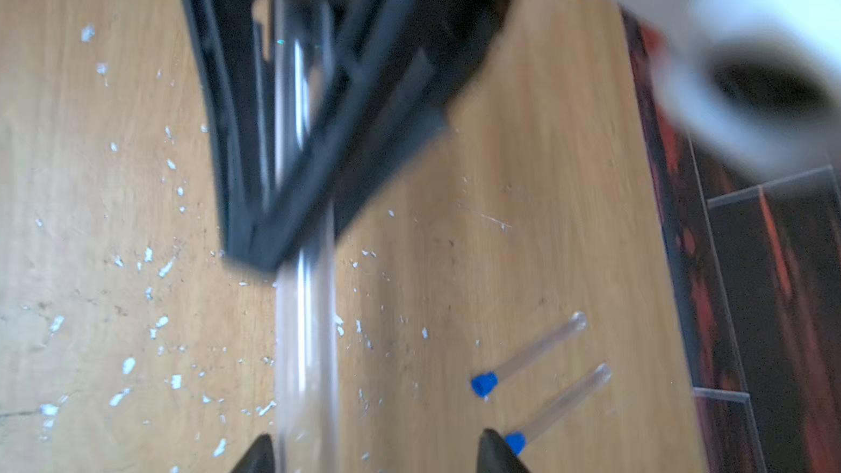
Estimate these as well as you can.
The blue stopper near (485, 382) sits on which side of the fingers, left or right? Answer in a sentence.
Aligning the TCP with the blue stopper near (485, 382) requires a shift to the right.
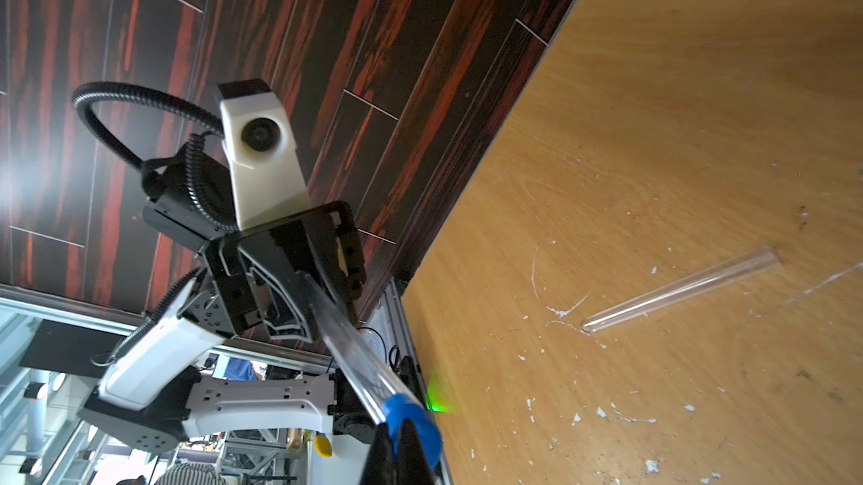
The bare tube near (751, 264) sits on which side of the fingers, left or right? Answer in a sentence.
Aligning the TCP with the bare tube near (751, 264) requires a shift to the right.
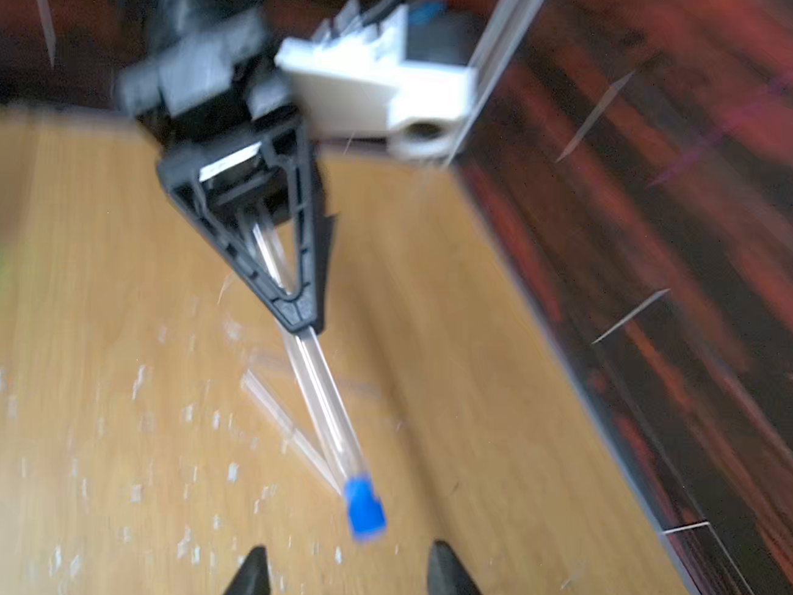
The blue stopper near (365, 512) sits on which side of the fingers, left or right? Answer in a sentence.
Aligning the TCP with the blue stopper near (365, 512) requires a shift to the right.
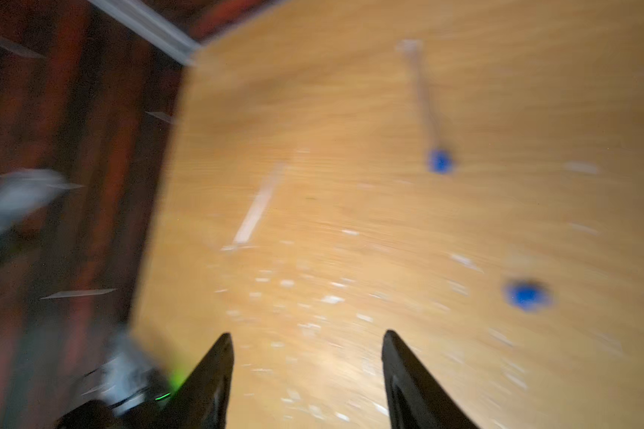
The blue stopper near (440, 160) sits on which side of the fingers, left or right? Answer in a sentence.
Aligning the TCP with the blue stopper near (440, 160) requires a shift to the right.
